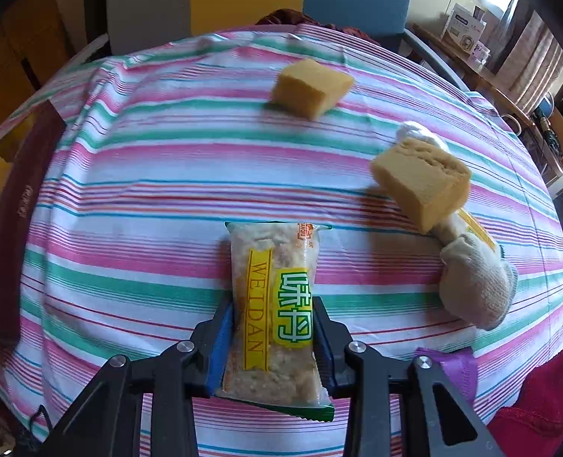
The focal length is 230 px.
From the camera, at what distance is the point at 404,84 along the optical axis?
0.870 ft

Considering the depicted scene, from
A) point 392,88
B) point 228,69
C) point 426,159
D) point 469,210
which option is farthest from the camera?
point 392,88

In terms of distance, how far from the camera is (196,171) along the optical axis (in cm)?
16.3

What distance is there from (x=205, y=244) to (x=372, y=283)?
0.365ft

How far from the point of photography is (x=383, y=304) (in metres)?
0.137

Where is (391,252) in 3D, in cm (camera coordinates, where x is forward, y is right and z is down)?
(15.3, 7.9, 1.7)

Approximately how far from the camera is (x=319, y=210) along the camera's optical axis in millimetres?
161

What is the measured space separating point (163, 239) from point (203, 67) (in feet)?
0.728

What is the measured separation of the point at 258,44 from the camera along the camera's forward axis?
23.5 cm

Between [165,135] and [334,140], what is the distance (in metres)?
0.149

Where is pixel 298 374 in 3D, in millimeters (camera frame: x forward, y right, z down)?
(87, 8, 64)

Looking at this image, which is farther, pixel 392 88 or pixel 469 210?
pixel 392 88

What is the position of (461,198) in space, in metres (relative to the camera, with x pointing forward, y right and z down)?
(0.132, 0.132, -0.024)

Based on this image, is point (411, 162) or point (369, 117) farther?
point (369, 117)

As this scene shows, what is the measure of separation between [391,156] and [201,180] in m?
0.144

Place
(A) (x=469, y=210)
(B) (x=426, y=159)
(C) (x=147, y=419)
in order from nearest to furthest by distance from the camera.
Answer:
1. (C) (x=147, y=419)
2. (B) (x=426, y=159)
3. (A) (x=469, y=210)

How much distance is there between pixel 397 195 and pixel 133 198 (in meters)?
0.192

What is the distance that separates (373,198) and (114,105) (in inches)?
12.01

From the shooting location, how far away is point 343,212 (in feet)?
0.533

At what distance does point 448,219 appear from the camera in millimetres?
149

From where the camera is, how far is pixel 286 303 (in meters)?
0.098

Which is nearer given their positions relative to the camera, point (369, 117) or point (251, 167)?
point (251, 167)

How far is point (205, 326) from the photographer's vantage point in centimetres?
8.7
